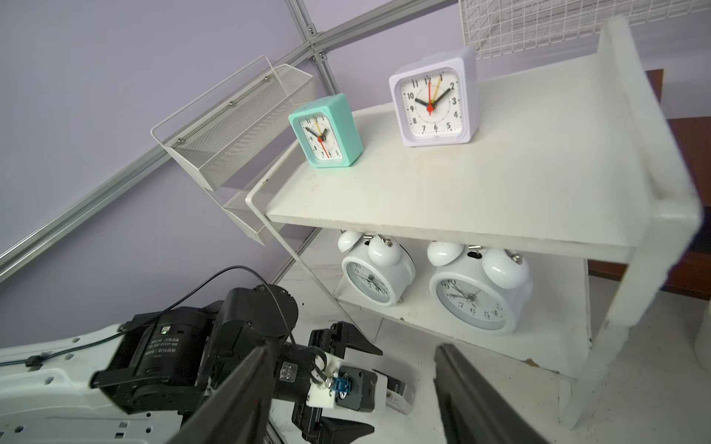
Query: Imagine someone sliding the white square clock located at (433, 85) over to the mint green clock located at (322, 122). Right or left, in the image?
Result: Left.
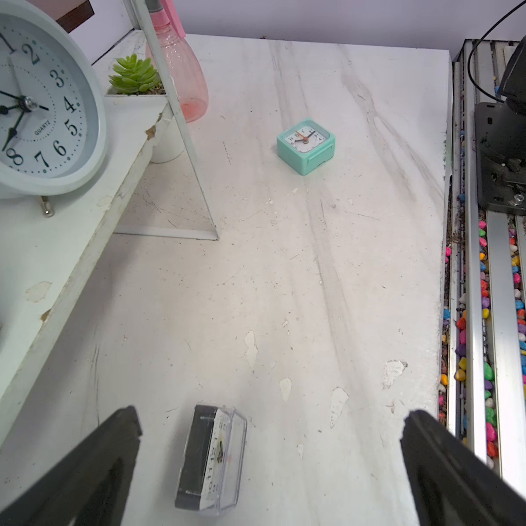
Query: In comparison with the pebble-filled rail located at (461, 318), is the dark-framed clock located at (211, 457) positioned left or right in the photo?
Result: Left.
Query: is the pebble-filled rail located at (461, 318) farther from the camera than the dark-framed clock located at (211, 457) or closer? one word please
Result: Farther.
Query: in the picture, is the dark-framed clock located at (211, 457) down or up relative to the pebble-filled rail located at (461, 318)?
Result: Down.
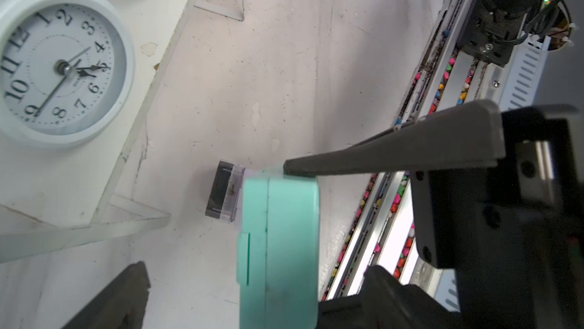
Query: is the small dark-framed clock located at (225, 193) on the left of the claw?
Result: Yes.
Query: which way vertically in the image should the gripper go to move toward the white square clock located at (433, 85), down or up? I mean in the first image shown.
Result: Up.
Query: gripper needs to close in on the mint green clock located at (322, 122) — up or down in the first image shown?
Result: Up.
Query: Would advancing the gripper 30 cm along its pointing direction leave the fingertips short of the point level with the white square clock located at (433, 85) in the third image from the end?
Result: No.
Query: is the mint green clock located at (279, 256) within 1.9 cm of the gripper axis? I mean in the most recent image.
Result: Yes.
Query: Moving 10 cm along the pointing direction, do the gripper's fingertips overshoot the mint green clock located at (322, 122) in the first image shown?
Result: No.
